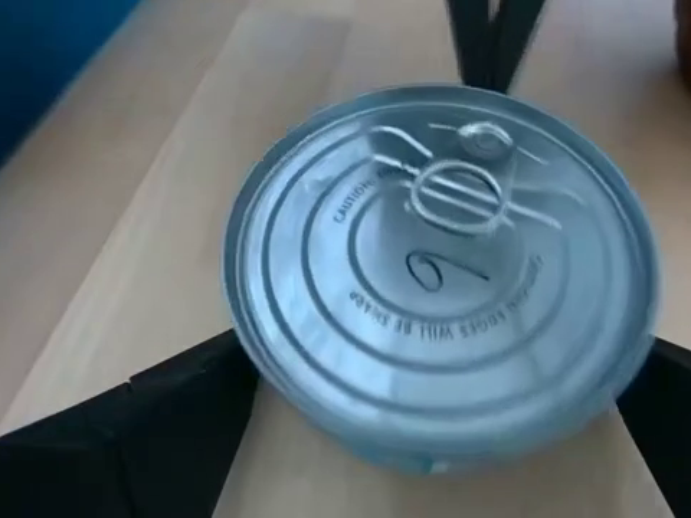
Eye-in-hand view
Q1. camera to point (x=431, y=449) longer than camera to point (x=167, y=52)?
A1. no

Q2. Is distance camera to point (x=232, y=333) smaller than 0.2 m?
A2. yes

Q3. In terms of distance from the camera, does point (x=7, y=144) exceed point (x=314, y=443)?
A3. yes

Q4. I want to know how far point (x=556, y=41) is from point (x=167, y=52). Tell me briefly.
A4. Approximately 0.154 m.

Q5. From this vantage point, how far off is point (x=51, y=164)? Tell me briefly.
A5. Roughly 0.161 m.

